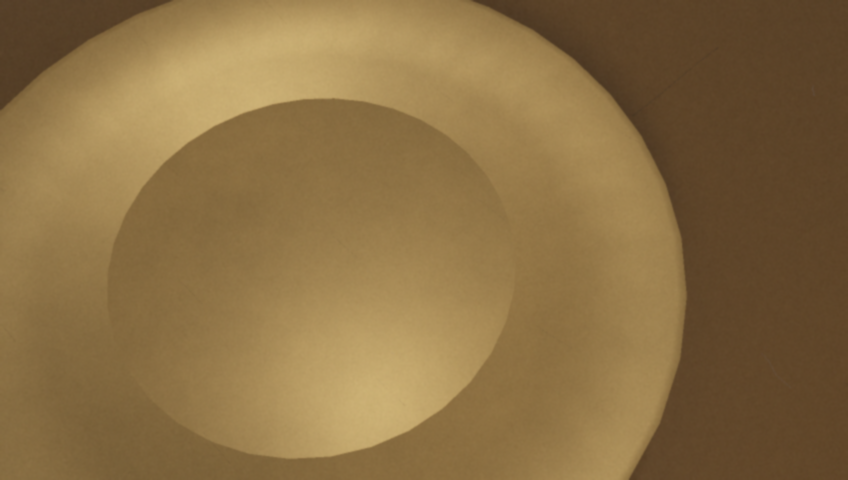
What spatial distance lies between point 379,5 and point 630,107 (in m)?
0.12

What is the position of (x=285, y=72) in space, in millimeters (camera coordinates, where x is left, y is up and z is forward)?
(61, 73, 286)

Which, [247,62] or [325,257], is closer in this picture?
[325,257]

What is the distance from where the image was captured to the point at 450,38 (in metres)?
0.29

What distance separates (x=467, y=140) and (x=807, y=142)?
14.9cm

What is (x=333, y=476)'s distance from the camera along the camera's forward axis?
0.673 ft

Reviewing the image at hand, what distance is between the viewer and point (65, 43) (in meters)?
0.30

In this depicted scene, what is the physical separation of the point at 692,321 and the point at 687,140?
0.282ft

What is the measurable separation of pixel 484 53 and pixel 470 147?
0.04m

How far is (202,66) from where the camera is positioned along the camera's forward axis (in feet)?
0.92

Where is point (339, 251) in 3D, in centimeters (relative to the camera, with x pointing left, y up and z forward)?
(3.2, -0.4, 24.7)

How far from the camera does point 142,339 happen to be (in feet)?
0.75

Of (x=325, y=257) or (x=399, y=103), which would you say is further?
(x=399, y=103)

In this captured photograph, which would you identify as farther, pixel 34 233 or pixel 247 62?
pixel 247 62

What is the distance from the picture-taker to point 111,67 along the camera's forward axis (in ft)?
0.89

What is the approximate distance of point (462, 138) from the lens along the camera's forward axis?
0.900 feet

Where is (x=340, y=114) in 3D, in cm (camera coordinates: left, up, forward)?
(3.6, 5.4, 28.0)

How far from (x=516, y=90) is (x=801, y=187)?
0.412 ft

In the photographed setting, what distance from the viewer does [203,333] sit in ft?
0.75

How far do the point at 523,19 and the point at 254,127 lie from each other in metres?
0.14

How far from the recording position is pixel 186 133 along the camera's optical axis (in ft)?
0.89
